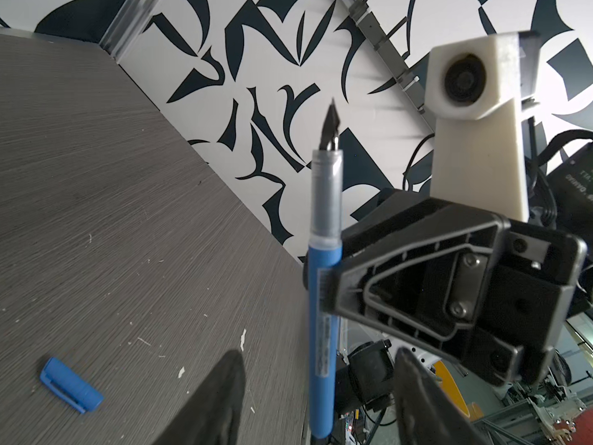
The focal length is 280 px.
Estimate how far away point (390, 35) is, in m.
0.54
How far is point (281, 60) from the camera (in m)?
0.62
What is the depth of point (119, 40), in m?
0.62
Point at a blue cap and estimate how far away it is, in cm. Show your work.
Position in the image: (72, 384)
Endpoints: (44, 366), (96, 408)
Size in the image = √((96 − 44)² + (408 − 366)²) = 67 px
Physical size ≈ 5.7 cm
Depth = focal length × physical size ÷ size in the image = 280 × 5.7 ÷ 67 = 23.8 cm
